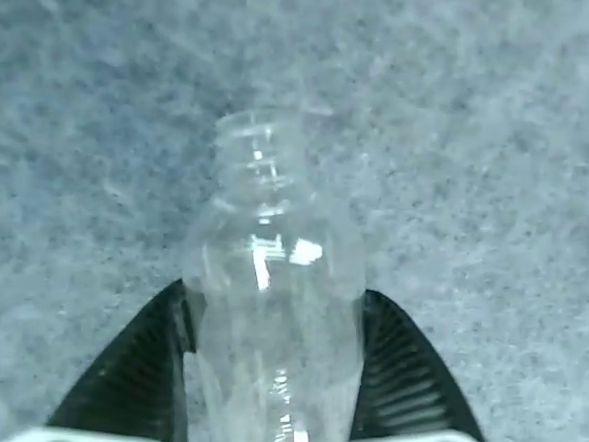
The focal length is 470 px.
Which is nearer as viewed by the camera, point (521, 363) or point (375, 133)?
point (375, 133)

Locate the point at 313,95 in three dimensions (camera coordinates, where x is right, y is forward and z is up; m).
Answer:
(0.005, 0.122, 0.033)

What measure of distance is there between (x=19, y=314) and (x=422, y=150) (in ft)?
0.396

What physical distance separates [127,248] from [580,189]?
128 millimetres

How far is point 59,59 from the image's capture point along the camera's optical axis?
0.115 metres

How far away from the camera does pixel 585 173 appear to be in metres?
0.134

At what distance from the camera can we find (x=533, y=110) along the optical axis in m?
0.128

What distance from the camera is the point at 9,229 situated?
12.6 cm

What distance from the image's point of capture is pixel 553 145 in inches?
5.16

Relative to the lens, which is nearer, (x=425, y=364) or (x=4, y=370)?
(x=425, y=364)

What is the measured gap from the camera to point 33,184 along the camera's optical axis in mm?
123

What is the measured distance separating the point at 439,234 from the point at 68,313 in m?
0.108

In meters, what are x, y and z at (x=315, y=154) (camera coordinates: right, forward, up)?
(0.006, 0.126, 0.018)

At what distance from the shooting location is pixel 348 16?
11.7 centimetres

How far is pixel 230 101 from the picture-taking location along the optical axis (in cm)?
12.1

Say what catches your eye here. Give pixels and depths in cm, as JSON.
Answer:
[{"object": "uncapped bottle", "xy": [272, 261], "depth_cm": 12.3}]

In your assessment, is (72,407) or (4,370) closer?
(72,407)

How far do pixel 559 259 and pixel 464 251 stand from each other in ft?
0.096
